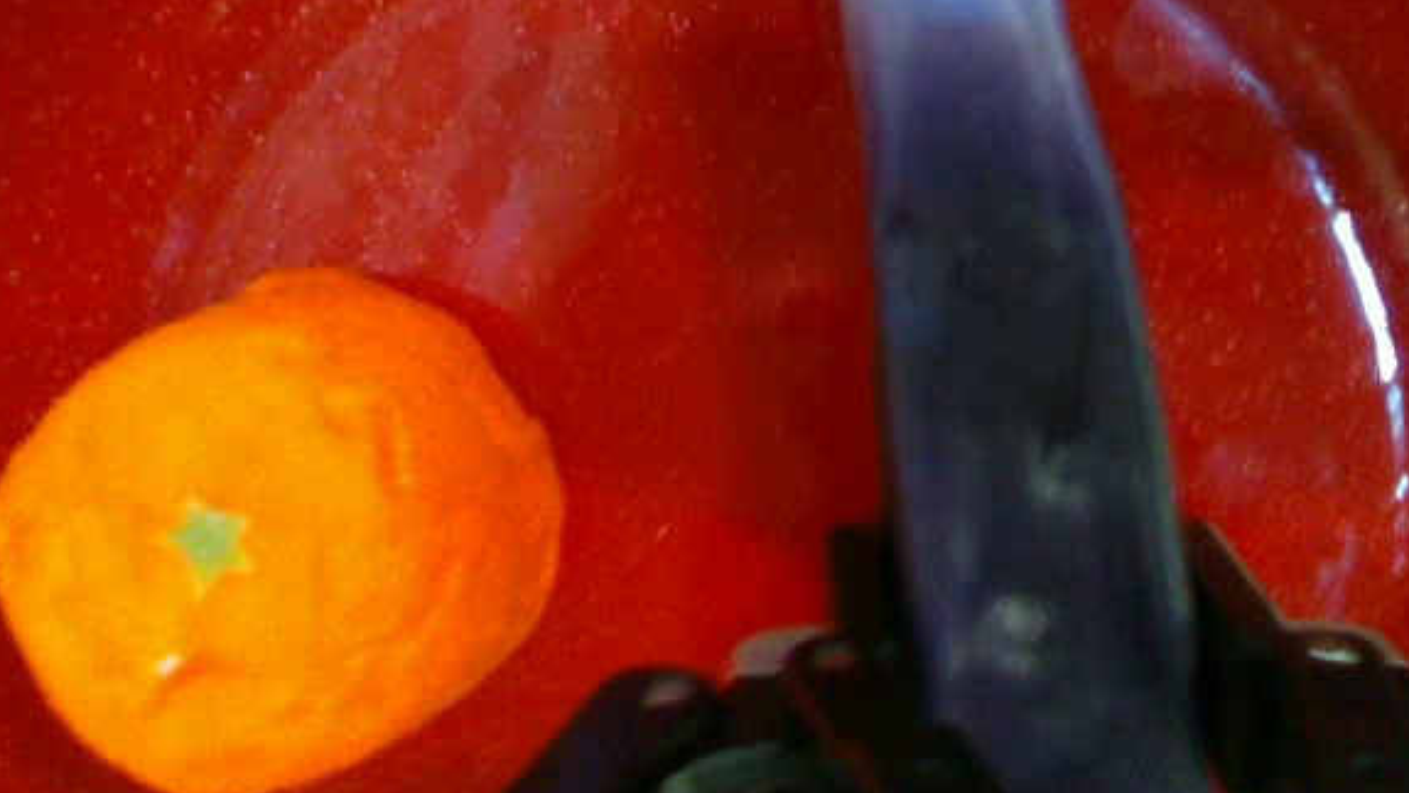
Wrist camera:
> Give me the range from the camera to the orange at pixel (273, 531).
That's 16.7 centimetres.
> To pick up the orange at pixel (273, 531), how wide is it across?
Somewhere near 6.6 centimetres.
